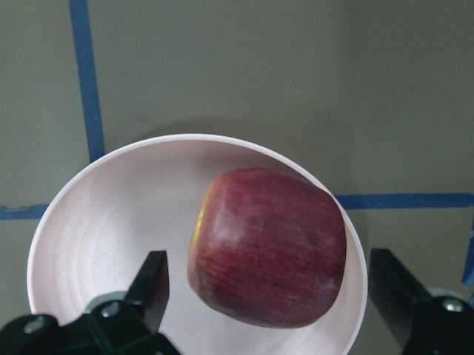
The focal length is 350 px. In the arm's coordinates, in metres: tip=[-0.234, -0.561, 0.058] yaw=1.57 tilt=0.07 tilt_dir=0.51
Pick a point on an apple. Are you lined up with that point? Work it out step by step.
Apple: at (267, 255)
Spot straight below the gripper: (267, 260)
Gap right in the picture ≈ -0.001 m
Gap up in the picture ≈ 0.011 m
Picture right, in the arm's axes = (cos(yaw), sin(yaw)) = (cos(1.57), sin(1.57)) = (0.001, 1.000)
Picture up, in the arm's axes = (-sin(yaw), cos(yaw)) = (-1.000, 0.001)
Move = gap right × picture right + gap up × picture up = -0.001 × (0.001, 1.000) + 0.011 × (-1.000, 0.001) = (-0.011, -0.001) m
Goal = tip + move = (-0.234, -0.561) + (-0.011, -0.001) = (-0.245, -0.562) m
Length of the move = √((-0.011)² + (-0.001)²) = 0.011 m
Lined up (within 0.02 m)? 0.011 < 0.02, so yes
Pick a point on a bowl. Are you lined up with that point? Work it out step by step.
Bowl: at (132, 205)
Spot straight below the gripper: (267, 260)
Gap right in the picture ≈ -0.077 m
Gap up in the picture ≈ 0.010 m
Picture right, in the arm's axes = (cos(yaw), sin(yaw)) = (cos(1.57), sin(1.57)) = (0.001, 1.000)
Picture up, in the arm's axes = (-sin(yaw), cos(yaw)) = (-1.000, 0.001)
Move = gap right × picture right + gap up × picture up = -0.077 × (0.001, 1.000) + 0.010 × (-1.000, 0.001) = (-0.010, -0.077) m
Goal = tip + move = (-0.234, -0.561) + (-0.010, -0.077) = (-0.244, -0.638) m
Length of the move = √((-0.010)² + (-0.077)²) = 0.078 m
Lined up (within 0.02 m)? 0.078 ≥ 0.02, so no
